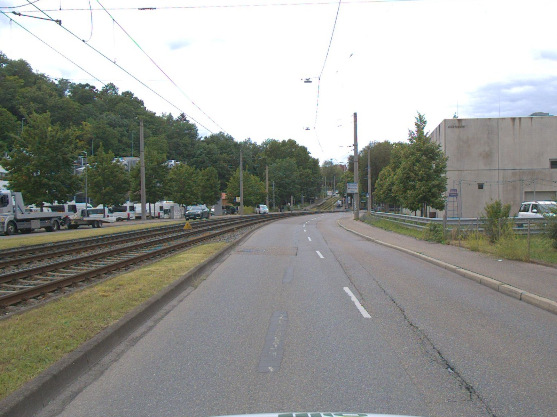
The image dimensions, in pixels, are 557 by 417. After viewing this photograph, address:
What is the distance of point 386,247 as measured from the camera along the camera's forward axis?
22.0m

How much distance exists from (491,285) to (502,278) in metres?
0.39

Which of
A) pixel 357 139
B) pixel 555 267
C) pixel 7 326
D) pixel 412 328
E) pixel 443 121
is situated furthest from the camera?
pixel 357 139

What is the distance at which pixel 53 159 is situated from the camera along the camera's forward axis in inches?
1840

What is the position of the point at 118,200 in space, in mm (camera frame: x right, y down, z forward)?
(-16637, -802, 58934)

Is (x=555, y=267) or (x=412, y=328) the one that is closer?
(x=412, y=328)

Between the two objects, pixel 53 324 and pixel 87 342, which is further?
pixel 53 324

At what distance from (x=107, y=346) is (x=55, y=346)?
48cm

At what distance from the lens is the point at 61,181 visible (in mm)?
48313

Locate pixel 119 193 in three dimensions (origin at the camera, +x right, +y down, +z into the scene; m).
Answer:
(-17.25, -1.52, 61.34)

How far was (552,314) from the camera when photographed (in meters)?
8.48

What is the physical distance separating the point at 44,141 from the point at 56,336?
4509cm

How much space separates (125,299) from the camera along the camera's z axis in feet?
27.4

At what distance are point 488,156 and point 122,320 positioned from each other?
38966 millimetres

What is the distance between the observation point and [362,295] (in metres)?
9.99

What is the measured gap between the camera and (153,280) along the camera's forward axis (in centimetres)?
1043

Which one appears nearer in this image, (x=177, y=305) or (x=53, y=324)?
(x=53, y=324)

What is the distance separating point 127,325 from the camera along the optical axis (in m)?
6.52

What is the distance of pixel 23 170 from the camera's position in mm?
45811

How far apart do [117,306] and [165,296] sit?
1074 mm

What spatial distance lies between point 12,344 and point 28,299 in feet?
12.4

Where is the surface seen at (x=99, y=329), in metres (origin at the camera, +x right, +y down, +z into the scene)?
(-1.98, 1.28, 6.27)

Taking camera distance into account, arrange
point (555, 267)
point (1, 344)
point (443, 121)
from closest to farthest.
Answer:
point (1, 344) → point (555, 267) → point (443, 121)
